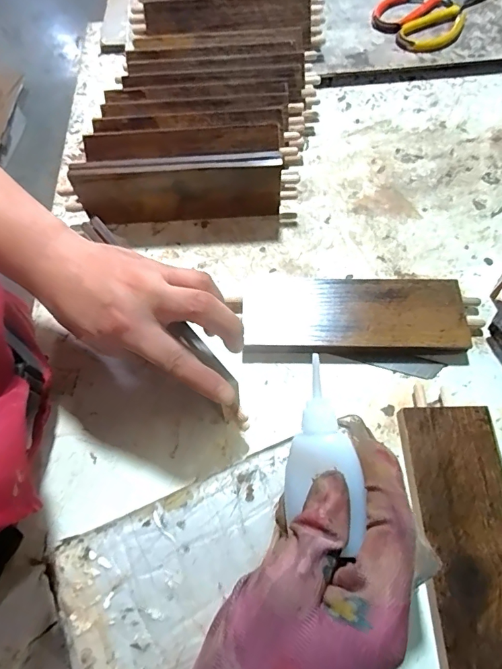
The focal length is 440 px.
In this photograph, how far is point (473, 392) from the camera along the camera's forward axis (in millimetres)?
348

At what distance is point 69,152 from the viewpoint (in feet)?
1.574

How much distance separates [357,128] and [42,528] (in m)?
0.488

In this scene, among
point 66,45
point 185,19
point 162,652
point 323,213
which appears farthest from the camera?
point 66,45

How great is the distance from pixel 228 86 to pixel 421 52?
25.1cm

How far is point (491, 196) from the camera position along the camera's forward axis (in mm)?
437

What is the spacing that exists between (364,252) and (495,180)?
0.170m

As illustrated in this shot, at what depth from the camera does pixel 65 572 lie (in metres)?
0.240

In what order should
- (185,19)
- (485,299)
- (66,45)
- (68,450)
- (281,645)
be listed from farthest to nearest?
(66,45) > (185,19) > (485,299) > (68,450) > (281,645)

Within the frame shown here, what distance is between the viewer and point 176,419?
0.342 metres

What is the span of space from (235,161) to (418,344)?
217 millimetres

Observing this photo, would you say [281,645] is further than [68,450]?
No

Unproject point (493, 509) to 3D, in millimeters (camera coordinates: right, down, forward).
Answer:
(164, 118, 294)

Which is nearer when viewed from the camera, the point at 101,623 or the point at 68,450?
the point at 101,623

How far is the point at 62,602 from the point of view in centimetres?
23.5

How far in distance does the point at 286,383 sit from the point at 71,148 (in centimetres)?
35.8

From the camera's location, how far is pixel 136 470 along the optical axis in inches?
12.79

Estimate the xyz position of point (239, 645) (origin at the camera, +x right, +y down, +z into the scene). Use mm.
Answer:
(-4, 119, 166)

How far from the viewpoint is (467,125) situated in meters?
0.483

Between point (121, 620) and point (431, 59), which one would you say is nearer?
point (121, 620)

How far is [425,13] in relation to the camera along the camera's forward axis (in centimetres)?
54.6

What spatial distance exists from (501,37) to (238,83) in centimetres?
34.3

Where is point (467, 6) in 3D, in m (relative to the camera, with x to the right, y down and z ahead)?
(0.274, -0.414, 0.550)
